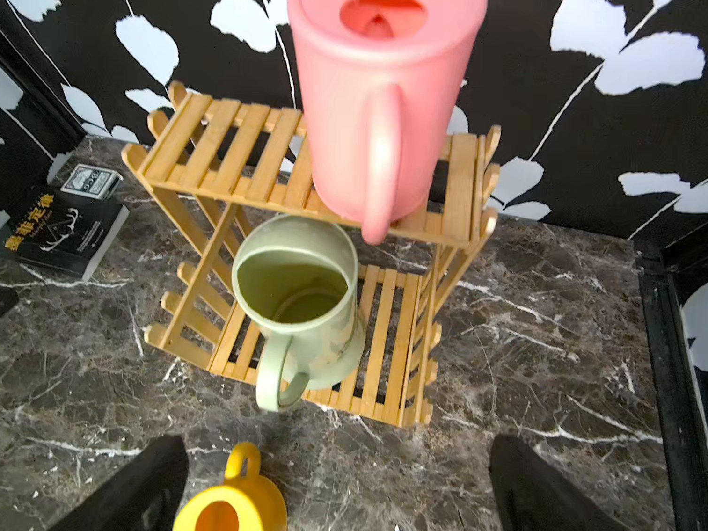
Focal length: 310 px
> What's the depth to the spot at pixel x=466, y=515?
39.6 cm
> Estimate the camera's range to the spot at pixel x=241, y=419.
43.4 cm
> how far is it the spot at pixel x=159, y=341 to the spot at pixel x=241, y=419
17.3 cm
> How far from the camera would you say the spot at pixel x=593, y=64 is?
37.7 cm
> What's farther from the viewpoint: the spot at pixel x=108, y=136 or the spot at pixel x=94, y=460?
The spot at pixel x=108, y=136
